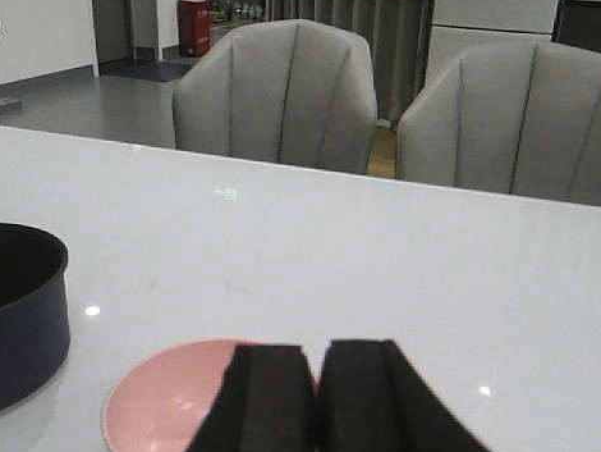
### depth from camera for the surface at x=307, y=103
Estimated at 145.4 cm.

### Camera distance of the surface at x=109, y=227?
That's 75.8 cm.

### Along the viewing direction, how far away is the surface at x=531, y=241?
Its depth is about 76.6 cm.

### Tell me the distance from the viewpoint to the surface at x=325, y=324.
It's 58.1 cm away.

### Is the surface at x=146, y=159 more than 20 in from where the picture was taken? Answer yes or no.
yes

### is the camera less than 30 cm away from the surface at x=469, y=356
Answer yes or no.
no

